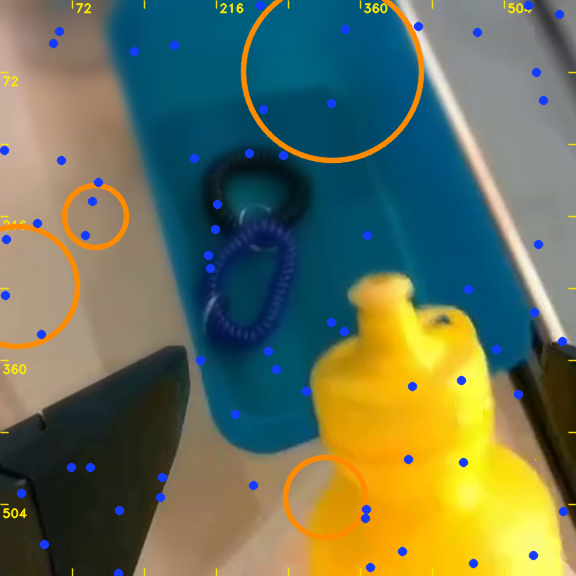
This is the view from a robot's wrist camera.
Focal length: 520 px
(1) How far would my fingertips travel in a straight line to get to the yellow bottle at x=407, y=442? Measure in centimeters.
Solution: 2.6 cm
